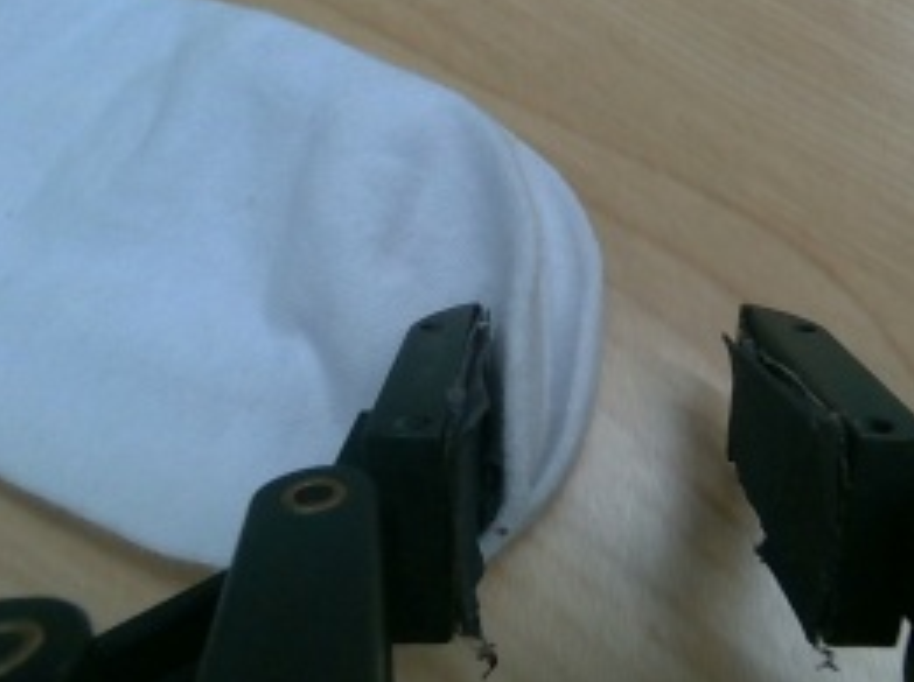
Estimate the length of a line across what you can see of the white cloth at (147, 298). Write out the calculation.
Physical size ≈ 8.9 cm
Edge pixels: (71, 508), (252, 11)
Size in pixels = sqrt((252 - 71)^2 + (508 - 11)^2) = 529 px
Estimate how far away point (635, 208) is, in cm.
13.0
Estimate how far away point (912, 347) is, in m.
0.122
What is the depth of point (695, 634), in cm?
10.4
